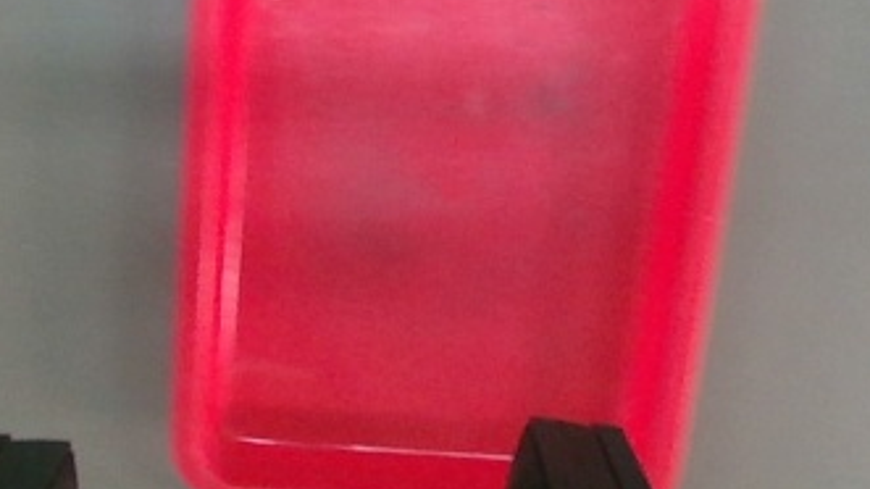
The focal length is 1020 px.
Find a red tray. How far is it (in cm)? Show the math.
Pixel: (466, 106)
Edges: (188, 176), (721, 214)
Apparent span = √((721 - 188)² + (214 - 176)²) = 534 px
Real span ≈ 26.2 cm
Depth = focal length × real span / apparent span = 1020 × 26.2 / 534 = 50.0 cm
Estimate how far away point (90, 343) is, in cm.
54.0
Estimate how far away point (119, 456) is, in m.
0.555
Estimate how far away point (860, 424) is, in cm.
55.8
